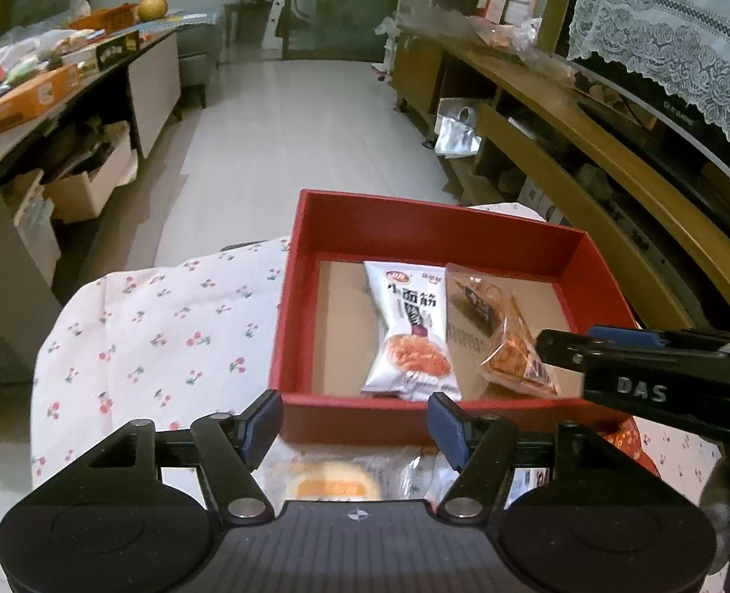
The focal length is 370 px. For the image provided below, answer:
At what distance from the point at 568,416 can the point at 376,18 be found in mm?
2656

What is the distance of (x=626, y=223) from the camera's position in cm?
42.9

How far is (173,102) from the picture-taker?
1.031m

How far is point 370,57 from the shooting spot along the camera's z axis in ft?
7.107

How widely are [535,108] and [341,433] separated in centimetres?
59.2

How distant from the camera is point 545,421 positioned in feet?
0.685

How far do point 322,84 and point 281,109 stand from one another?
1.506ft

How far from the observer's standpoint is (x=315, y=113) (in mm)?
1323

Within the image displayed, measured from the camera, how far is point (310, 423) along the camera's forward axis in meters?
0.196

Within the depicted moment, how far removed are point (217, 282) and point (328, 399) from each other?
0.581ft

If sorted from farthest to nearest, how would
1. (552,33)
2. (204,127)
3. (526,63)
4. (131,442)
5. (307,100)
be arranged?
(307,100)
(204,127)
(526,63)
(552,33)
(131,442)

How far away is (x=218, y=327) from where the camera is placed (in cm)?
27.5

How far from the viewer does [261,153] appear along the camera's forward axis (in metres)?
1.053

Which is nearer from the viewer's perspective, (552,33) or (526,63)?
(552,33)

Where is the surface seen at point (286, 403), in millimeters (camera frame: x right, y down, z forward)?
(-39, 53, 174)

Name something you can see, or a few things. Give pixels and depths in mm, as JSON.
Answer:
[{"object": "red box", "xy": [407, 219], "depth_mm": 315}]

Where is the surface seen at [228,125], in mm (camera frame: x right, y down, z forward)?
(-505, -644, 1187)

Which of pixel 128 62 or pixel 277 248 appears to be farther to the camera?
pixel 128 62
